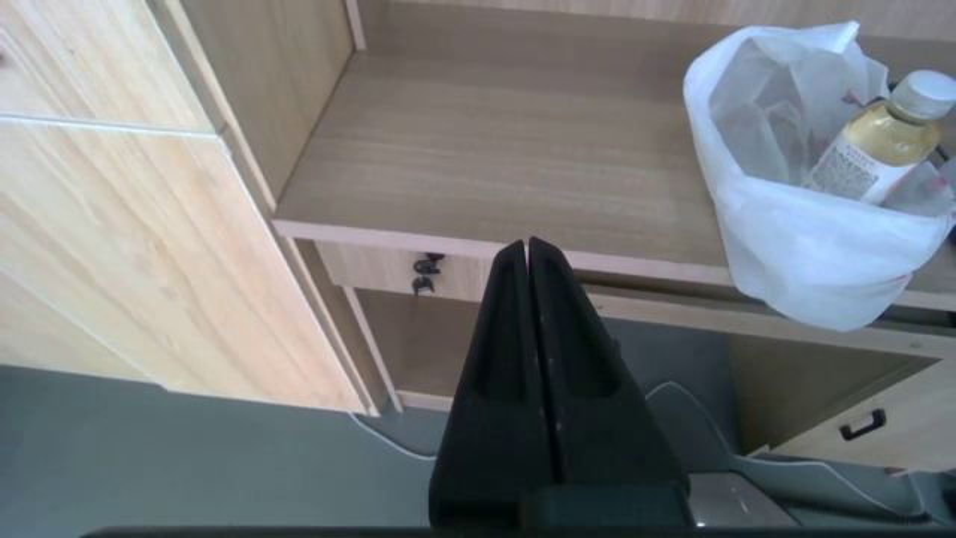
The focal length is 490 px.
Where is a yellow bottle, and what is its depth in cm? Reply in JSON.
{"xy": [883, 133], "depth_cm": 42.1}
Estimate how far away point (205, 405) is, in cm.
116.5
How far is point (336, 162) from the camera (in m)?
0.595
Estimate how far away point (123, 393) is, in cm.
118.1
